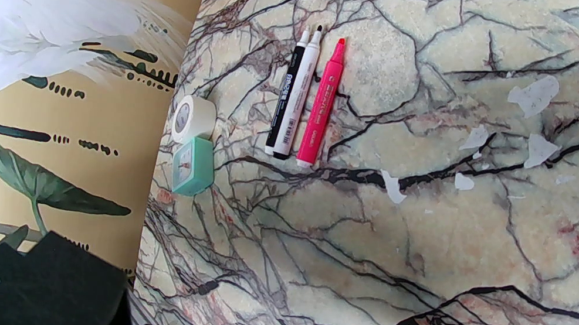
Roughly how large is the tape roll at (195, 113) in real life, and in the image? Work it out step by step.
Actual span: about 6.0 cm
Edges: (189, 141), (199, 97)
Span in pixels = sqrt((199 - 189)^2 + (141 - 97)^2) = 45 px
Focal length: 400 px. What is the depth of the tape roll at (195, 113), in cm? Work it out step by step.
Depth = focal length * actual span / span in pixels = 400 * 6.0 / 45 = 53.3 cm
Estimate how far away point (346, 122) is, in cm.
33.6
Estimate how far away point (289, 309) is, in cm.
32.6
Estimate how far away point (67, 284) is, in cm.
8.4
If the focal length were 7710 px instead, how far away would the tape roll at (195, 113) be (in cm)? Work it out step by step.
Depth = focal length * actual span / span in pixels = 7710 * 6.0 / 45 = 1028.0 cm
